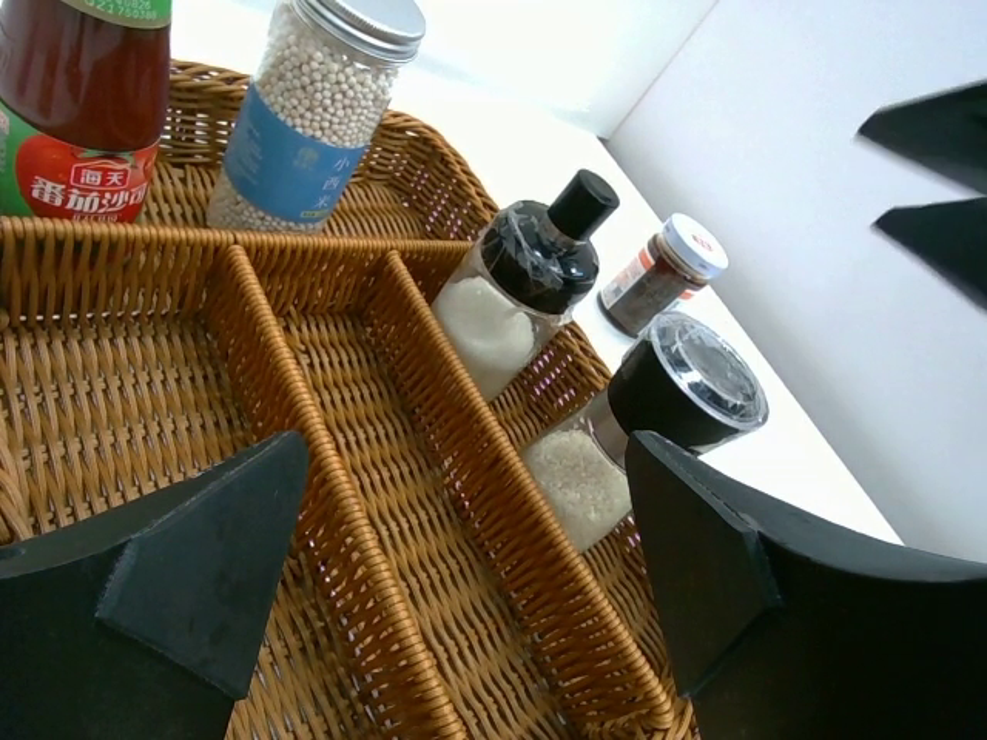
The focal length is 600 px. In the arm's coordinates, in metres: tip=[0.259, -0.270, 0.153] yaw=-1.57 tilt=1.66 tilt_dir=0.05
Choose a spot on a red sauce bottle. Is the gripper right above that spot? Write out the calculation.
Red sauce bottle: pixel (84, 62)
Going straight down, the gripper lands at: (291, 628)
Error right in the image ≈ -0.132 m
Error up in the image ≈ 0.110 m
Image right, in the arm's axes = (cos(yaw), sin(yaw)) = (cos(-1.57), sin(-1.57)) = (0.001, -1.000)
Image up, in the arm's axes = (-sin(yaw), cos(yaw)) = (1.000, 0.001)
Move = error right × image right + error up × image up = -0.132 × (0.001, -1.000) + 0.110 × (1.000, 0.001) = (0.110, 0.132) m
New position = tip + move = (0.259, -0.270) + (0.110, 0.132) = (0.369, -0.138) m
Length of the move = √(0.110² + 0.132²) = 0.172 m
Lined up (within 0.02 m)? 0.172 ≥ 0.02, so no
